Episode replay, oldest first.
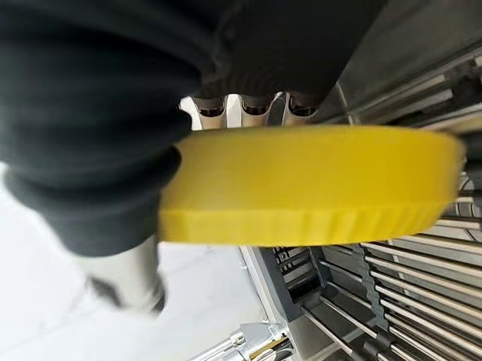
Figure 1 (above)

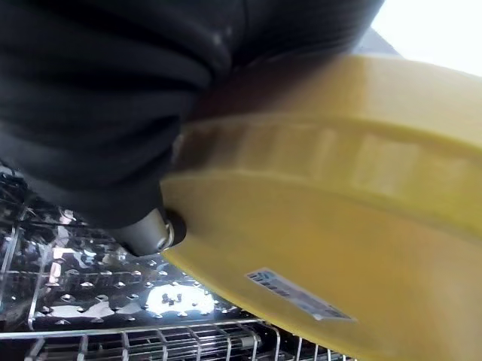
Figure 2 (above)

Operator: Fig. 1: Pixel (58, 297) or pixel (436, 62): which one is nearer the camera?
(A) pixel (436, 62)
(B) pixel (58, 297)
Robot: A
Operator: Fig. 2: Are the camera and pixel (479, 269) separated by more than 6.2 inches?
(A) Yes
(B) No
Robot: B
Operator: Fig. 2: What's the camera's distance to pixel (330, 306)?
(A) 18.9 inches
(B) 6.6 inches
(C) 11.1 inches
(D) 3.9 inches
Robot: B
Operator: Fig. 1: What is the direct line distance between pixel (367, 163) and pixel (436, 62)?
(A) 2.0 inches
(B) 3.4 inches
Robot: B
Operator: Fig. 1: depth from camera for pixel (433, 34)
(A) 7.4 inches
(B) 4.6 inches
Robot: B
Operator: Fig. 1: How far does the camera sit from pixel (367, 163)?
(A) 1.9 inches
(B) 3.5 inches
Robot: B
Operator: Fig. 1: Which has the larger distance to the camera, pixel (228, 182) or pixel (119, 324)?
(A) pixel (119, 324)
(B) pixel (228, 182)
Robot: A
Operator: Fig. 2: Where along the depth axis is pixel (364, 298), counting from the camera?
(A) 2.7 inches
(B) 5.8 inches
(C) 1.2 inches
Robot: B
